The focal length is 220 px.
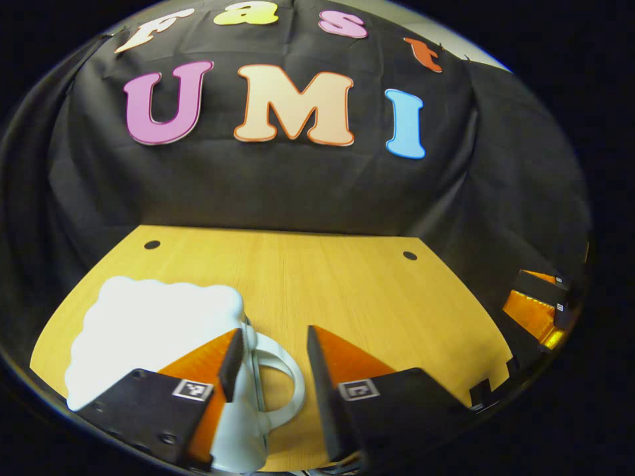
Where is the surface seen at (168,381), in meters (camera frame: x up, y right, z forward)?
(-0.070, -0.058, 0.051)

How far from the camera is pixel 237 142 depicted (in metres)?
0.509

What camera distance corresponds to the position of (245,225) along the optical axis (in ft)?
2.240

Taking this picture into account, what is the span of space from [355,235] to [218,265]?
51.2cm

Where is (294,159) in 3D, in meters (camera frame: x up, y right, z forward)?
(0.262, -0.061, 0.582)

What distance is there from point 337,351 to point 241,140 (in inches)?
23.57

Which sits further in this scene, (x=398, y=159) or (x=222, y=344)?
(x=398, y=159)

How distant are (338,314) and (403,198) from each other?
0.553 meters

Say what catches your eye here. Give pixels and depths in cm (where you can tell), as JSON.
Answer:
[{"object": "suitcase", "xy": [155, 324]}, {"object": "table", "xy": [331, 291], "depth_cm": 49.4}]

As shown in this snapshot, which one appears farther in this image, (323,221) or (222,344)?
(323,221)

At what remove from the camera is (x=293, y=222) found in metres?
0.716

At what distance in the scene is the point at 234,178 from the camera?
0.575m

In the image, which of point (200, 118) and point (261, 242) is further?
point (261, 242)

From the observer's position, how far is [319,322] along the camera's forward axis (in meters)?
0.399

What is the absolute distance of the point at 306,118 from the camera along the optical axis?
1.676ft

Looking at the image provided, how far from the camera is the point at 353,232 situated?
79.5cm

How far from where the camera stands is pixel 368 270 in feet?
1.981

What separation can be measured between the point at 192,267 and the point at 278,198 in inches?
13.85
